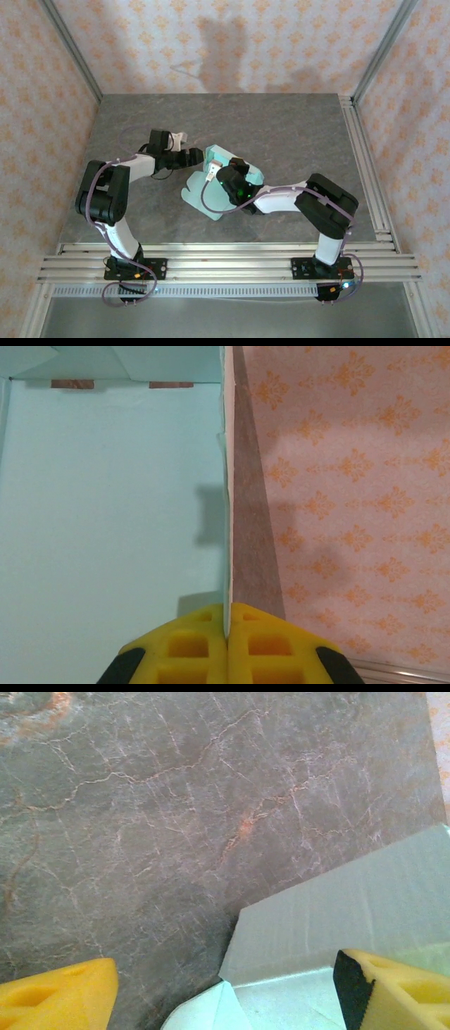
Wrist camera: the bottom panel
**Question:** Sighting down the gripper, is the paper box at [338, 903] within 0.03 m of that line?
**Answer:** nope

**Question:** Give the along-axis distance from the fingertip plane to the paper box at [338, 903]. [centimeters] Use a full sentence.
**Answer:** For the fingertips to be even with the paper box at [338, 903], the arm must advance 2.6 cm.

